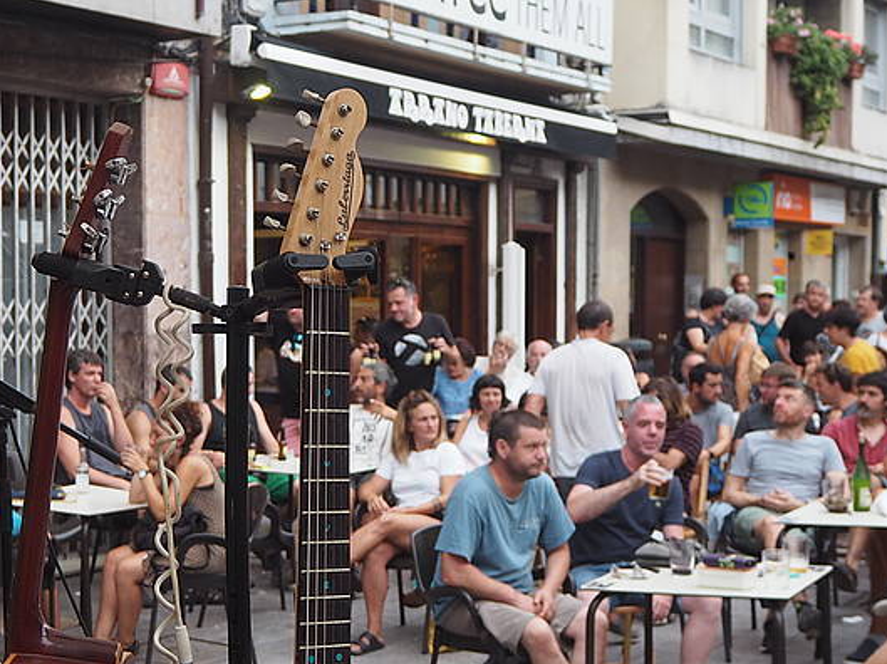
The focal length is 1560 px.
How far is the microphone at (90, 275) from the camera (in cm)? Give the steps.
Opposite edges: (35, 272), (165, 286)
True span across the line of sight ≈ 20.0 cm
Span in pixels = sqrt((165 - 35)^2 + (286 - 272)^2) = 131 px
Distance from the camera = focal length * true span / span in pixels = 1560 * 20.0 / 131 = 238.2 cm
